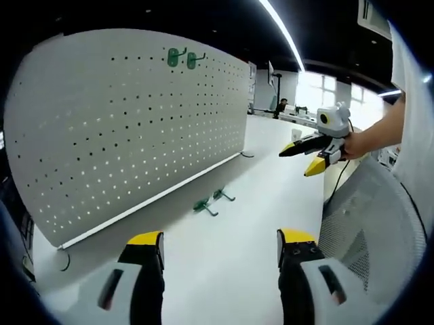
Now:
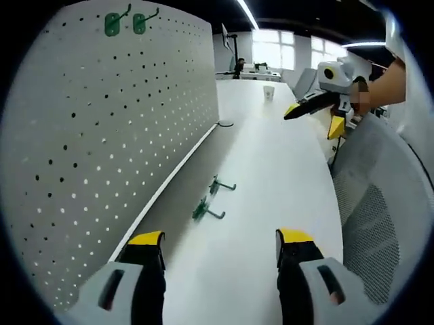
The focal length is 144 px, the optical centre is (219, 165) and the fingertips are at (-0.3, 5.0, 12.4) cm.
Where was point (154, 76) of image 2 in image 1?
[195, 102]
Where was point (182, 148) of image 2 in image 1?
[198, 164]
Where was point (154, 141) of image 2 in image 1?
[176, 151]
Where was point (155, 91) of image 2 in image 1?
[193, 113]
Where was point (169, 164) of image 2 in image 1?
[184, 173]
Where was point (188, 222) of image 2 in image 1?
[188, 211]
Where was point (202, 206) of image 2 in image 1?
[203, 203]
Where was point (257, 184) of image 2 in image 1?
[253, 202]
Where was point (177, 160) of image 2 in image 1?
[192, 172]
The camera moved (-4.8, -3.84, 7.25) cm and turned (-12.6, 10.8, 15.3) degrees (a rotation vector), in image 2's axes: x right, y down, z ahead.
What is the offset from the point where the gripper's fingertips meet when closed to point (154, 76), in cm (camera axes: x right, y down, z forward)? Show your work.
Match in image 1: (195, 102)
Lens distortion: too large to triangulate
Estimated depth ≈ 19.0 cm
Right of the camera ≈ -11.0 cm
Down from the camera ≈ -15.0 cm
From the fingertips = (right, down, depth) − fingertips = (-11.0, -15.0, 19.0) − (-0.3, 5.0, 12.4) = (-10.7, -20.0, 6.6) cm
Between the fingers? no
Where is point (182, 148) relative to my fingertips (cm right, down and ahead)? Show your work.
Match in image 1: (198, 164)
Lens distortion: too large to triangulate
Estimated depth ≈ 32.1 cm
Right of the camera ≈ -8.5 cm
Down from the camera ≈ -4.0 cm
From the fingertips = (right, down, depth) − fingertips = (-8.5, -4.0, 32.1) − (-0.3, 5.0, 12.4) = (-8.2, -9.0, 19.7) cm
Between the fingers? no
